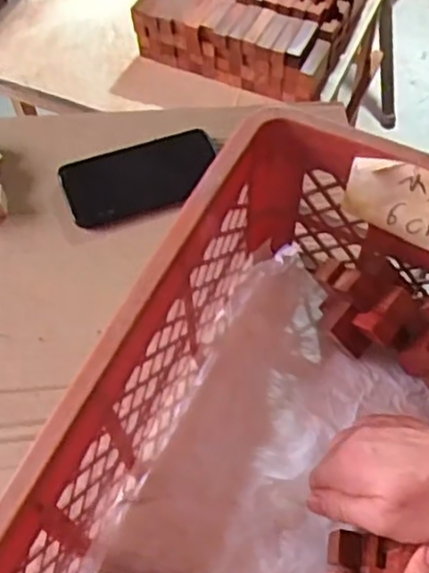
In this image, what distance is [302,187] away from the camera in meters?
0.548

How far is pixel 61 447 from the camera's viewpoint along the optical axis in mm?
382

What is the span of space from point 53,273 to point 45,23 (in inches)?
25.51

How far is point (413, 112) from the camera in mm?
1821

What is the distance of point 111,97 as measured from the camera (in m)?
1.060

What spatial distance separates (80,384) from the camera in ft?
1.265

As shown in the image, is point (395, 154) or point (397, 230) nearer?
point (395, 154)

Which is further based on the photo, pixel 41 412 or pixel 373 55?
pixel 373 55

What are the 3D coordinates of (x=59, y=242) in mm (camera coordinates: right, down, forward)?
(-150, -42, 666)

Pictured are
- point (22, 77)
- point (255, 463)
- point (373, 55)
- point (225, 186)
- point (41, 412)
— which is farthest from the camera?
point (373, 55)

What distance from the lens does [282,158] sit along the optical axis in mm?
509

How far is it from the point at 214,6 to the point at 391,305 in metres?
0.671

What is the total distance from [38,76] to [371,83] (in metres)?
0.873

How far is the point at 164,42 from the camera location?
1.063 m

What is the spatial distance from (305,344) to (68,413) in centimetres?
26.3

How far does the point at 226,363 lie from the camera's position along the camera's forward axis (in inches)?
22.22

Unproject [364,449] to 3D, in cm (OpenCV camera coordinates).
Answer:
(10.0, 10.8, 43.9)

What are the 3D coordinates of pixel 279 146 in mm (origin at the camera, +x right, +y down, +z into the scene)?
(47, -100, 494)

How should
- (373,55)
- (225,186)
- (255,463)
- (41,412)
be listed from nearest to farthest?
(225,186), (255,463), (41,412), (373,55)

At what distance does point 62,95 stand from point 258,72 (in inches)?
11.79

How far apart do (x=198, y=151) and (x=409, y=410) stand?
34.4cm

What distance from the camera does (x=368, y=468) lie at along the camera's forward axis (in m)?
0.424
